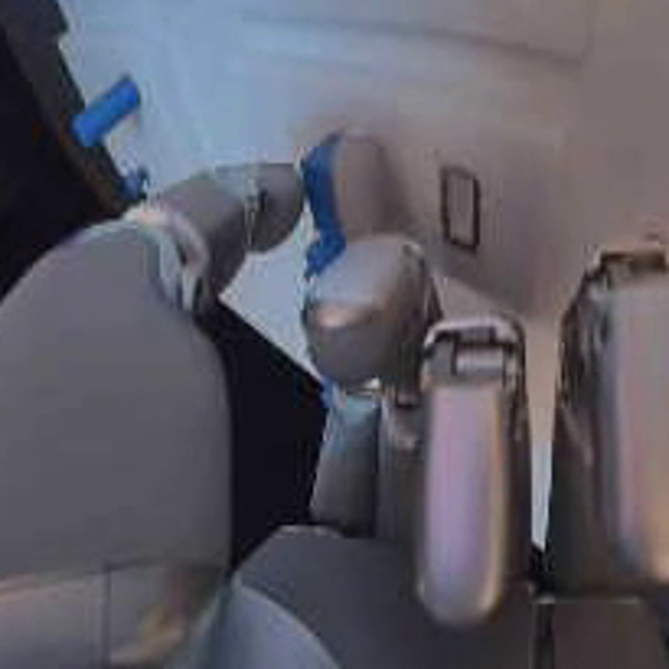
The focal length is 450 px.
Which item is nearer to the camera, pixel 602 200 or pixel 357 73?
pixel 602 200

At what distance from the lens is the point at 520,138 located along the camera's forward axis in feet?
0.306

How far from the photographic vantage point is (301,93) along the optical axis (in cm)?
13.6

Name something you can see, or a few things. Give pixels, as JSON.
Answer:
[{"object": "small blue peg", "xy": [324, 194]}]

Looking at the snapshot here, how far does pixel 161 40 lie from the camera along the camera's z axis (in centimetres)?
17.7

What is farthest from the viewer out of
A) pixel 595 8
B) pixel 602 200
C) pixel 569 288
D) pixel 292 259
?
pixel 292 259

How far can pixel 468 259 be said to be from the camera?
128 millimetres

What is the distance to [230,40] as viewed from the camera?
0.144 meters

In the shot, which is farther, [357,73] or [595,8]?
[357,73]

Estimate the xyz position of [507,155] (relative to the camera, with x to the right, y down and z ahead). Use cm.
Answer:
(4.2, -3.3, 9.8)

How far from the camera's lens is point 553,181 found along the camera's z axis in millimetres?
94

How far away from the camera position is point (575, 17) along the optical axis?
0.067 meters

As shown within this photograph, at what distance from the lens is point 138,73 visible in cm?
21.1

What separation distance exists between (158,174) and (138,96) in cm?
5.8

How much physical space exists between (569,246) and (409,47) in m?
0.056

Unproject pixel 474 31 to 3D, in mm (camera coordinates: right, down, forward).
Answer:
(30, -50, 82)

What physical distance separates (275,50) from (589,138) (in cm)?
9.8

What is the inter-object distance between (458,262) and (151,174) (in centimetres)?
22.7
